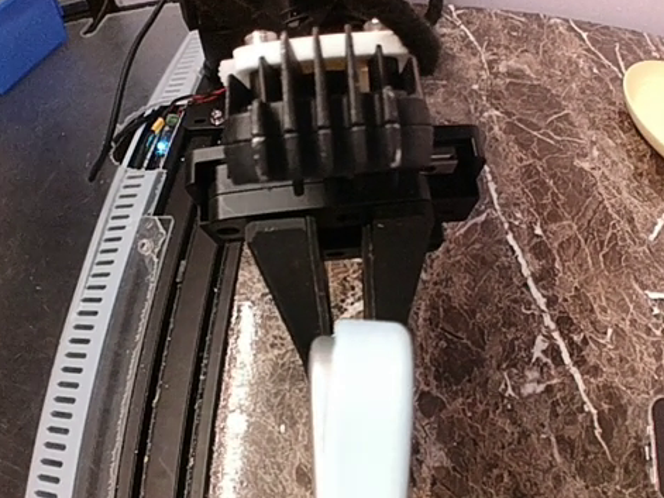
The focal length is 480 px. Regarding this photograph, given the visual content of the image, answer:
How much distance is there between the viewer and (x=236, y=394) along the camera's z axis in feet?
0.926

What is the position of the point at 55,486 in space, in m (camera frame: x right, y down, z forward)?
(-0.177, 0.145, 0.246)

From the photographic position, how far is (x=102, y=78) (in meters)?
0.495

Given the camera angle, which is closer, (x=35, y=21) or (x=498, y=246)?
(x=498, y=246)

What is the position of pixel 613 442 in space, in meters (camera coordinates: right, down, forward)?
(0.174, 0.117, 0.246)

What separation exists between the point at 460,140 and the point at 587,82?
404 mm

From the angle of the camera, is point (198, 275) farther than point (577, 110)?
No

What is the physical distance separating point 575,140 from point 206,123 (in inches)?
13.27

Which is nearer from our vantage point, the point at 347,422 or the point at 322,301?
the point at 347,422

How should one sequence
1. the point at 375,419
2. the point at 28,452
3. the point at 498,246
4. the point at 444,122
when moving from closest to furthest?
the point at 375,419 < the point at 28,452 < the point at 498,246 < the point at 444,122

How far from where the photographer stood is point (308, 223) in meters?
0.149

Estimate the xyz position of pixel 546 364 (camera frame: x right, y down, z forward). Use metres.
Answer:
(0.136, 0.072, 0.280)

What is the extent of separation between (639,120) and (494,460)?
0.343 meters

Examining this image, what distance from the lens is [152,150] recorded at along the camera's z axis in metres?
0.412

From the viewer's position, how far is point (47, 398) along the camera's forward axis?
0.280 meters

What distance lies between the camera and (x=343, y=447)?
0.066 m

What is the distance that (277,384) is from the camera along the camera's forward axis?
284 millimetres

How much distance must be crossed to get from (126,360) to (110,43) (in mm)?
447

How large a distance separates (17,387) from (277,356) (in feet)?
0.634

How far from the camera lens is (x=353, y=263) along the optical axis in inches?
12.99

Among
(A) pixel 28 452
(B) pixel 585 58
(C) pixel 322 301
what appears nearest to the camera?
(C) pixel 322 301

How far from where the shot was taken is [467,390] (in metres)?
0.275

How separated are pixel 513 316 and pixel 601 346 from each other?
0.065 metres
